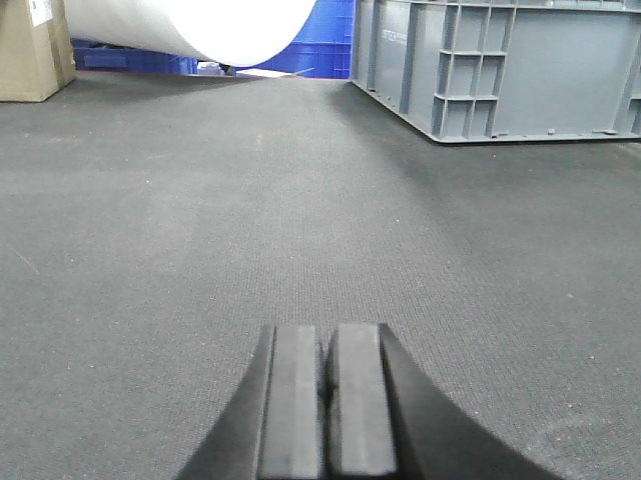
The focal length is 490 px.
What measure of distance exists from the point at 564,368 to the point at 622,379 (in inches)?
1.34

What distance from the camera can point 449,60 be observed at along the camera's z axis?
717 millimetres

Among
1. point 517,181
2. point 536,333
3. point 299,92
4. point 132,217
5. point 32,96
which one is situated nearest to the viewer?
point 536,333

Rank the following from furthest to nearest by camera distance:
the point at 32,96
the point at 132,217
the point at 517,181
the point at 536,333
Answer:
the point at 32,96, the point at 517,181, the point at 132,217, the point at 536,333

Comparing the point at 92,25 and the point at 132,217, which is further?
the point at 92,25

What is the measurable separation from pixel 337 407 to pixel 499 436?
231mm

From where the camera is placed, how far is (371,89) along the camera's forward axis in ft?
3.520

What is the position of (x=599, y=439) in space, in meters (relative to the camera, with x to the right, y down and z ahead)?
(0.152, 0.117, 0.273)

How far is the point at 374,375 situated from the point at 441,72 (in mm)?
713

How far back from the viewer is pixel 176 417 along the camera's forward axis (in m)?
0.278

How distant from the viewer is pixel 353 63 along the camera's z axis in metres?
1.185

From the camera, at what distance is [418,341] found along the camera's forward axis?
0.345m

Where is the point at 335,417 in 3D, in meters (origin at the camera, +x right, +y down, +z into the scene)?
(0.002, 0.031, 0.079)

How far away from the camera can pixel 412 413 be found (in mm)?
75

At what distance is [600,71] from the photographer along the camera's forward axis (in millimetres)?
760

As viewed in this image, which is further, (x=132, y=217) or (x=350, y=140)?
(x=350, y=140)

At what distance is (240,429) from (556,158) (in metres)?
0.758

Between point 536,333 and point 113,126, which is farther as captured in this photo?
point 113,126

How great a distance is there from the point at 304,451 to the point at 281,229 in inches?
16.82

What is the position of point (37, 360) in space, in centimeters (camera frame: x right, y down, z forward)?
(-17.8, 8.6, 31.6)

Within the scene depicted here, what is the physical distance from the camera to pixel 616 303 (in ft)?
1.296

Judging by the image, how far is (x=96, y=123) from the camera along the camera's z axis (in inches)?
32.19

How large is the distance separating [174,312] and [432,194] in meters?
0.349
